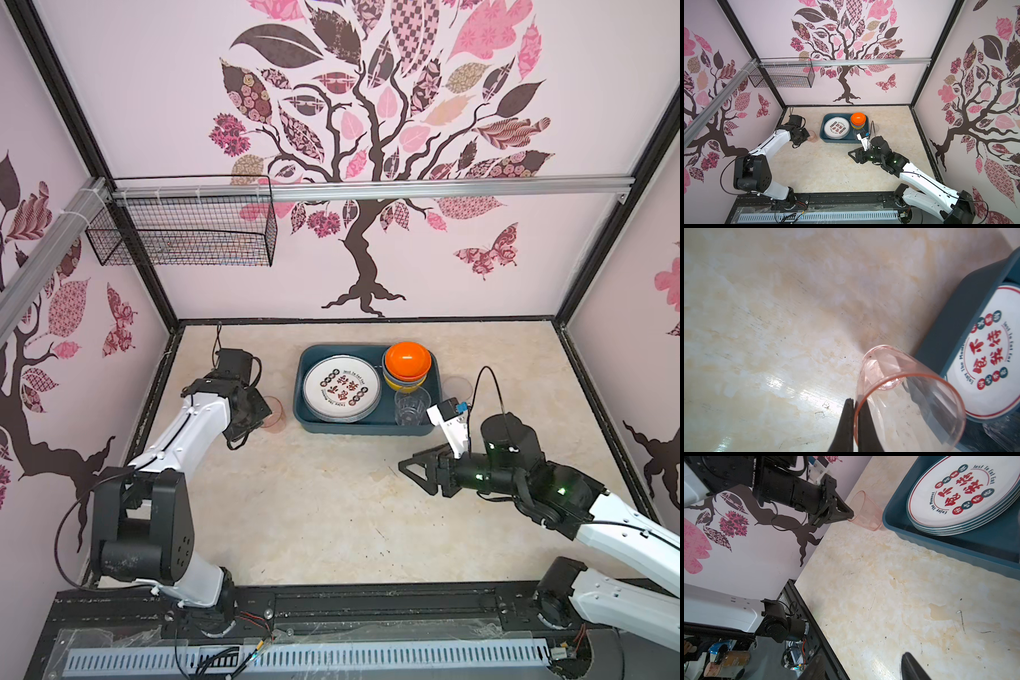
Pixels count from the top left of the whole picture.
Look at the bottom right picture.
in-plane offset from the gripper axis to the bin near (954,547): 0.141m right; 0.024m up
